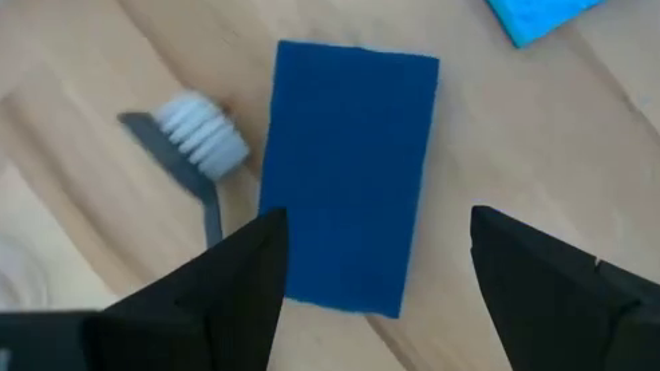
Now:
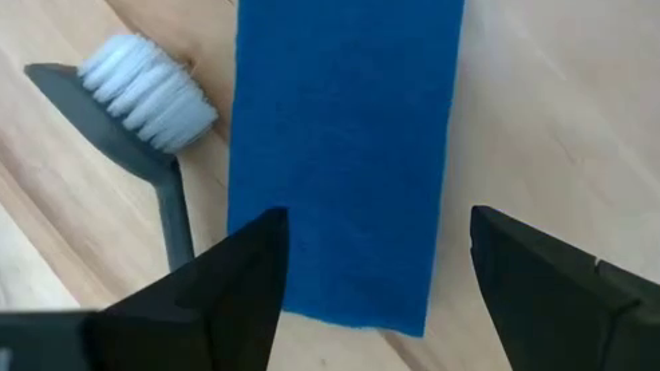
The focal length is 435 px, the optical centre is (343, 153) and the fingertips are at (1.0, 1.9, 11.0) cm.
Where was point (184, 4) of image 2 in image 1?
[227, 66]
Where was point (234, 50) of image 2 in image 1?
[269, 106]
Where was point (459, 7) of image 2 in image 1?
[433, 91]
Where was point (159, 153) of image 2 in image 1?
[208, 180]
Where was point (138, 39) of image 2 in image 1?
[203, 98]
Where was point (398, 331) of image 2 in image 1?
[379, 314]
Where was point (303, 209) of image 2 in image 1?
[310, 218]
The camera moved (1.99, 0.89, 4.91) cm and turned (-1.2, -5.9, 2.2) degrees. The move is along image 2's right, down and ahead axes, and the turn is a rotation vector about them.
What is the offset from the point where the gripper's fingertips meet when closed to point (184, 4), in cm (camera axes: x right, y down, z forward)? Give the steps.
In image 1: (227, 66)
Lens distortion: small
With the camera's turn undone = (227, 66) rotated by (1.2, 5.9, -2.2) degrees = (270, 62)
Shift in x = 270 - 184 = 86 px
Pixels from centre = 270 - 343 = -73 px
Depth = (focal length · move right - pixels from centre · move ahead) / shift = (435 · 1.99 - (-73) · 4.91) / 86 = (865.65 - (-358.43)) / 86 = 1224.08 / 86 = 14.2 cm
Right of the camera = (x - centre x) · depth / focal length = (184 - 343) · 14.2 / 435 = -5.2 cm
Down from the camera = (y - centre y) · depth / focal length = (4 - 153) · 14.2 / 435 = -4.9 cm
From the fingertips = (right, down, depth) - fingertips = (-5.2, -4.9, 14.2) - (1.0, 1.9, 11.0) = (-6.2, -6.8, 3.2) cm
Is that point where the fingertips would close? no
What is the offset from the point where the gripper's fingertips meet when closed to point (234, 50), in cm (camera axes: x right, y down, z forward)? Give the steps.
In image 1: (269, 106)
Lens distortion: small
With the camera's turn undone = (269, 106) rotated by (1.2, 5.9, -2.2) degrees = (312, 99)
Shift in x = 312 - 234 = 78 px
Pixels from centre = 312 - 343 = -31 px
Depth = (focal length · move right - pixels from centre · move ahead) / shift = (435 · 1.99 - (-31) · 4.91) / 78 = (865.65 - (-152.21)) / 78 = 1017.86 / 78 = 13.0 cm
Right of the camera = (x - centre x) · depth / focal length = (234 - 343) · 13.0 / 435 = -3.3 cm
Down from the camera = (y - centre y) · depth / focal length = (50 - 153) · 13.0 / 435 = -3.1 cm
From the fingertips = (right, down, depth) - fingertips = (-3.3, -3.1, 13.0) - (1.0, 1.9, 11.0) = (-4.3, -5.0, 2.0) cm
Is that point where the fingertips would close? no
